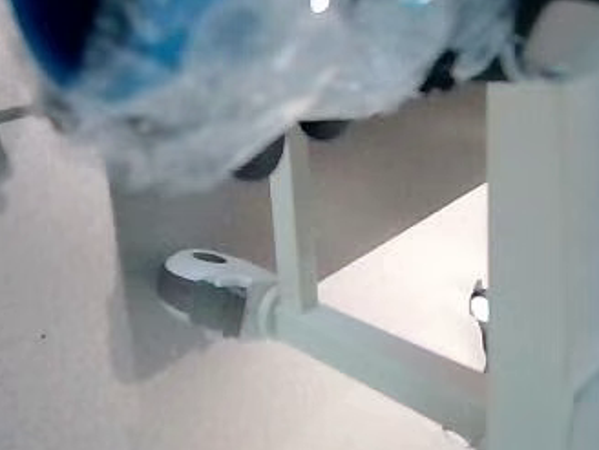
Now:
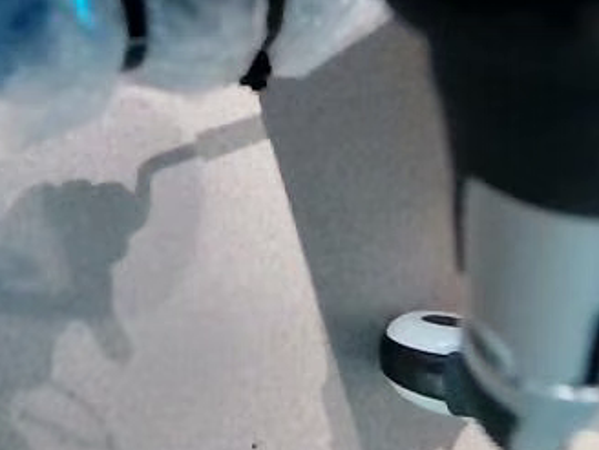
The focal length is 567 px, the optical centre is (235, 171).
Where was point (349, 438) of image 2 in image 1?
[123, 337]
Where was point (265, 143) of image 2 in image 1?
hidden
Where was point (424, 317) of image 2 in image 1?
[195, 254]
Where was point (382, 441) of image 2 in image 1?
[150, 342]
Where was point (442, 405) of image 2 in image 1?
[188, 318]
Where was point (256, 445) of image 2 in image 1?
[45, 336]
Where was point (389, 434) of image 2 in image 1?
[157, 337]
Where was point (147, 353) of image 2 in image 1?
out of view
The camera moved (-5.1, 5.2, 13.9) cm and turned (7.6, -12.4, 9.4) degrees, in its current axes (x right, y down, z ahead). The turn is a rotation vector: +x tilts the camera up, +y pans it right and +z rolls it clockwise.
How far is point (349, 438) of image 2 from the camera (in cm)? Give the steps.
Match in image 1: (123, 337)
Lens distortion: small
Without the rotation = (123, 337) rotated by (-7.6, 12.4, -9.4) degrees = (280, 426)
Parallax in x = 280 − 349 = -69 px
Pixels from centre = 280 − 235 = 45 px
Depth = (focal length × move right − pixels from centre × move ahead) / parallax = (567 × (-5.1) − 45 × 13.9) / (-69) = (-2891.7 − 625.5) / (-69) = -3517.2 / (-69) = 51.0 cm
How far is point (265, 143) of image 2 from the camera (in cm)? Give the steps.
Match in image 1: hidden, so can't triangulate
Depth ≈ 49.3 cm
